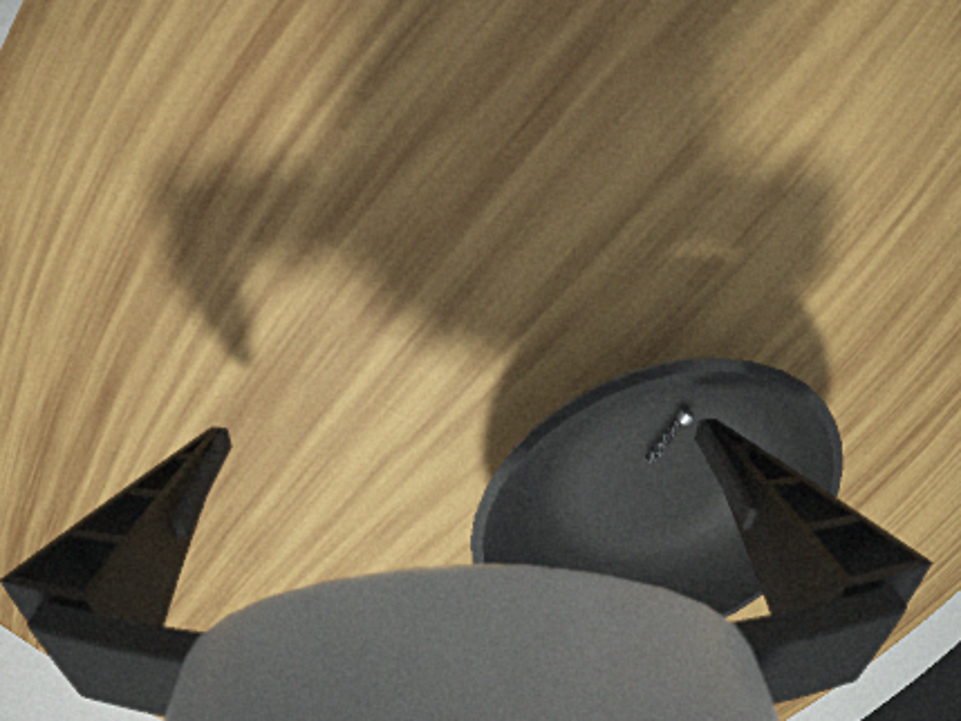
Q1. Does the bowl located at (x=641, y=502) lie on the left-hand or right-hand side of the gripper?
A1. right

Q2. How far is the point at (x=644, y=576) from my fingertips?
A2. 8.6 centimeters

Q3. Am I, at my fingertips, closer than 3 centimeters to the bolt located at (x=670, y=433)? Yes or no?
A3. no

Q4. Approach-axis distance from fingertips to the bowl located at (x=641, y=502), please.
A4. 1.7 centimeters

